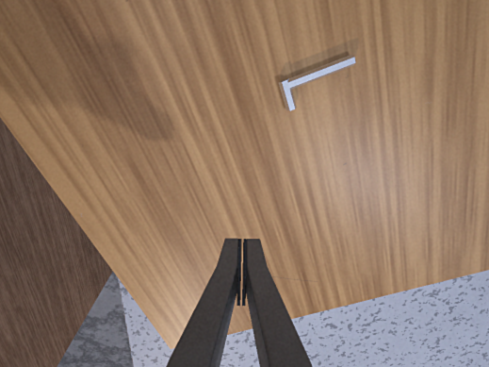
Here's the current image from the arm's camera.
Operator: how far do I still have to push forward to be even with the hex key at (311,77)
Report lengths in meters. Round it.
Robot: 0.08 m
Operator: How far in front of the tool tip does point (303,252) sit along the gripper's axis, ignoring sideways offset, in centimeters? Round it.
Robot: 9 cm
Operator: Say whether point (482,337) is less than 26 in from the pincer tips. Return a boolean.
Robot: true
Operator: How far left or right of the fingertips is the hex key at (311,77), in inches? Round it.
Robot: right: 2 in
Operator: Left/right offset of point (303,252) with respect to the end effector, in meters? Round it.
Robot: right: 0.06 m
